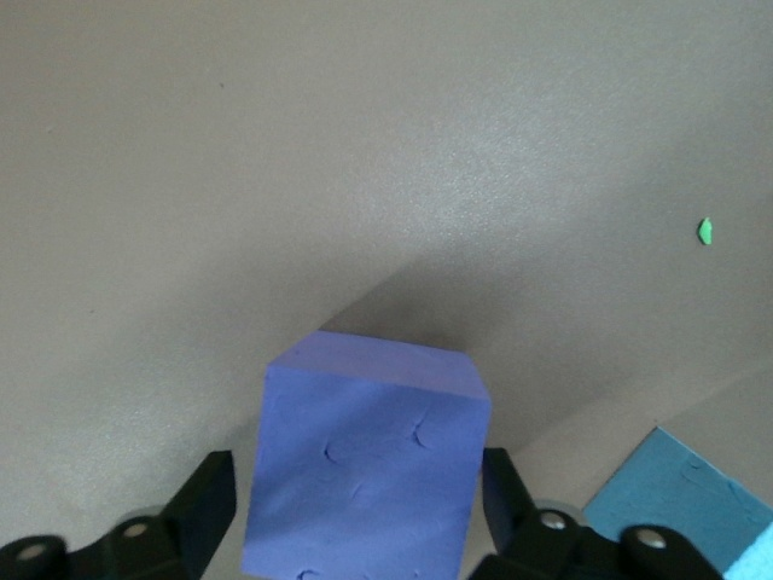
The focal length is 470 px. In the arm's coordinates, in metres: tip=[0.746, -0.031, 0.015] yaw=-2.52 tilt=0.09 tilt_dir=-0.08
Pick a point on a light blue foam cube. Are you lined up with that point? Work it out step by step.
Light blue foam cube: pixel (689, 500)
Going straight down, the gripper lands at: (358, 462)
Offset right in the picture ≈ 0.101 m
Offset up in the picture ≈ -0.002 m
Picture right, in the arm's axes = (cos(yaw), sin(yaw)) = (cos(-2.52), sin(-2.52)) = (-0.813, -0.582)
Picture up, in the arm's axes = (-sin(yaw), cos(yaw)) = (0.582, -0.813)
Move = offset right * picture right + offset up * picture up = 0.101 * (-0.813, -0.582) + (-0.002) * (0.582, -0.813) = (-0.083, -0.057) m
New position = tip + move = (0.746, -0.031) + (-0.083, -0.057) = (0.663, -0.088) m
Length of the move = sqrt((-0.083)^2 + (-0.057)^2) = 0.101 m
Lined up (within 0.02 m)? 0.101 >= 0.02, so no
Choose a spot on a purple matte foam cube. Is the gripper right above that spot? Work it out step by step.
Purple matte foam cube: pixel (366, 464)
Going straight down, the gripper lands at: (358, 462)
Offset right in the picture ≈ 0.007 m
Offset up in the picture ≈ 0.017 m
Picture right, in the arm's axes = (cos(yaw), sin(yaw)) = (cos(-2.52), sin(-2.52)) = (-0.813, -0.582)
Picture up, in the arm's axes = (-sin(yaw), cos(yaw)) = (0.582, -0.813)
Move = offset right * picture right + offset up * picture up = 0.007 * (-0.813, -0.582) + 0.017 * (0.582, -0.813) = (0.004, -0.018) m
New position = tip + move = (0.746, -0.031) + (0.004, -0.018) = (0.750, -0.049) m
Length of the move = sqrt(0.004^2 + (-0.018)^2) = 0.018 m
Lined up (within 0.02 m)? 0.018 < 0.02, so yes
